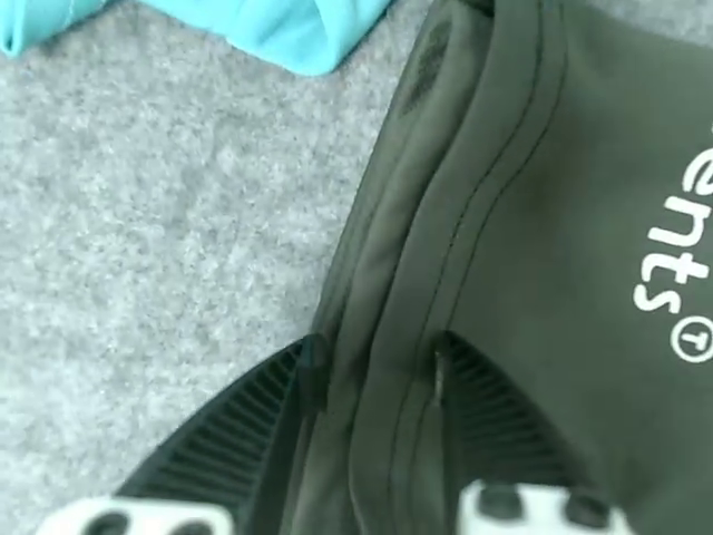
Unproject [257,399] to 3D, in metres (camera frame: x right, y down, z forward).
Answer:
(-0.020, 0.027, 0.104)

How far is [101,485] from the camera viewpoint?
0.429ft

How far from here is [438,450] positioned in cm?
12.5

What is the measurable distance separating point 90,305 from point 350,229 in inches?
2.66

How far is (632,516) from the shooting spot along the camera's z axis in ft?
0.42

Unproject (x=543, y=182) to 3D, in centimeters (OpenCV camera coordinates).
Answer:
(4.7, -2.1, 12.4)

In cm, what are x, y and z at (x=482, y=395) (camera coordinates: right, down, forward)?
(2.6, 2.5, 10.2)

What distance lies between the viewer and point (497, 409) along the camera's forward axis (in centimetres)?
9.8

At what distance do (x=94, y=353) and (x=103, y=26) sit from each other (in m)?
0.08

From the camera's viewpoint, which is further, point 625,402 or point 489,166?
point 625,402

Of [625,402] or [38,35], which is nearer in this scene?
[38,35]

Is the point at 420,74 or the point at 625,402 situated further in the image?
the point at 625,402

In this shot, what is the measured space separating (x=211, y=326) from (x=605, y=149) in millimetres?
109

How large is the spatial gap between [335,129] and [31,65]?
0.07 metres

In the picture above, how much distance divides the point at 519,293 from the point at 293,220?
0.199 feet

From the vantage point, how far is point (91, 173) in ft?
0.41

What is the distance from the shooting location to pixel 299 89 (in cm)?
12.5

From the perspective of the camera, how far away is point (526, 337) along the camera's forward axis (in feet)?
0.43

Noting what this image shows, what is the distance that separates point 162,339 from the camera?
0.13 meters

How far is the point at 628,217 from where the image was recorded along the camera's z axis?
0.424ft

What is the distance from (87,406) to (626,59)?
0.531 ft
